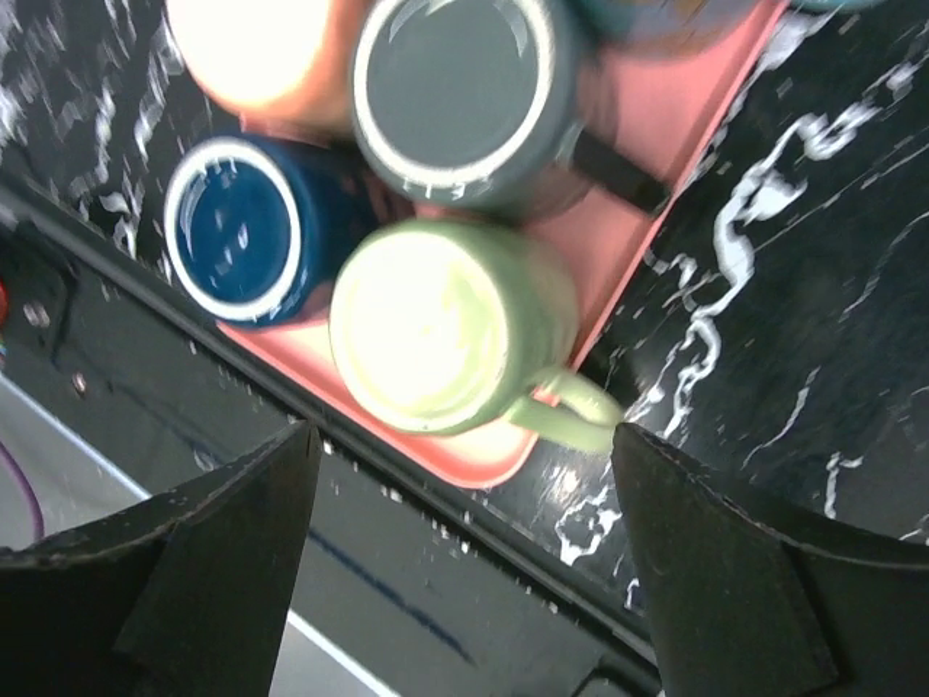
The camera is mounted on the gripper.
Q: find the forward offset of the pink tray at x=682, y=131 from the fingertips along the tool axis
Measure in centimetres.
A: 15
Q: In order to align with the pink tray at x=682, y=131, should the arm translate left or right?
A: right
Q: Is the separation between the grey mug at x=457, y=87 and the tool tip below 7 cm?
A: Nope
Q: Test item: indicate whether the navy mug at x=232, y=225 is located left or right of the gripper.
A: left
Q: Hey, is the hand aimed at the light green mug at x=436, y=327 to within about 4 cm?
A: Yep
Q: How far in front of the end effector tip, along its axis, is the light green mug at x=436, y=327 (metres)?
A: 0.06
